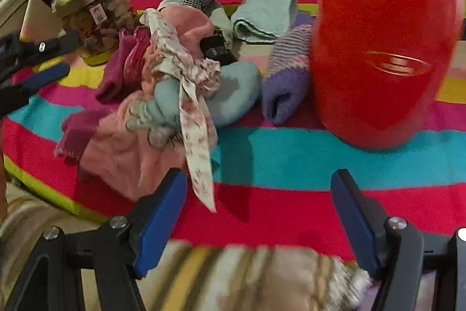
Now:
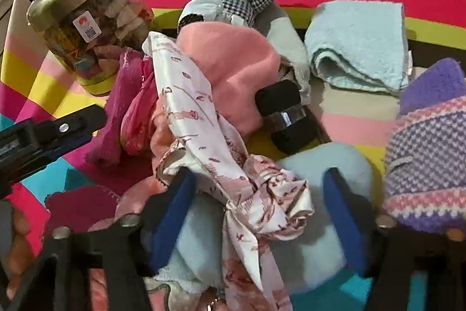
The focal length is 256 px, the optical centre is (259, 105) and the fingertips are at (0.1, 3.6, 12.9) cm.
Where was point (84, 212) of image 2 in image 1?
[92, 121]
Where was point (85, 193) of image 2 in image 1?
[94, 112]
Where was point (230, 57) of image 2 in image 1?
[187, 22]
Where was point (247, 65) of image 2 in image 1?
[196, 27]
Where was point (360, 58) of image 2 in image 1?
[262, 24]
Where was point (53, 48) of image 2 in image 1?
[70, 29]
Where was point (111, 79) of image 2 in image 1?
[110, 50]
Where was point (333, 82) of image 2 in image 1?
[247, 40]
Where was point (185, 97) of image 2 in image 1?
[165, 31]
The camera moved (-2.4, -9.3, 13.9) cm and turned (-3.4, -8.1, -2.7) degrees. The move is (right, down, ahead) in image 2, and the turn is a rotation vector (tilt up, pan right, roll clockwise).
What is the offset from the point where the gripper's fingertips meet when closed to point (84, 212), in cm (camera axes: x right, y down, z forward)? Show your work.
Same point in image 1: (92, 121)
Lens distortion: too large to triangulate
Depth ≈ 15.6 cm
Right of the camera ≈ -14.1 cm
Down from the camera ≈ 8.6 cm
Offset = (right, down, depth) - fingertips = (-14.1, 8.6, 15.6) - (0.1, 3.6, 12.9) = (-14.2, 5.0, 2.7) cm
Between the fingers? no
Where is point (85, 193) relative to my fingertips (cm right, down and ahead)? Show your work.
Same point in image 1: (94, 112)
Lens distortion: too large to triangulate
Depth ≈ 17.1 cm
Right of the camera ≈ -14.8 cm
Down from the camera ≈ 7.5 cm
Offset = (right, down, depth) - fingertips = (-14.8, 7.5, 17.1) - (0.1, 3.6, 12.9) = (-14.9, 3.9, 4.2) cm
Between the fingers? no
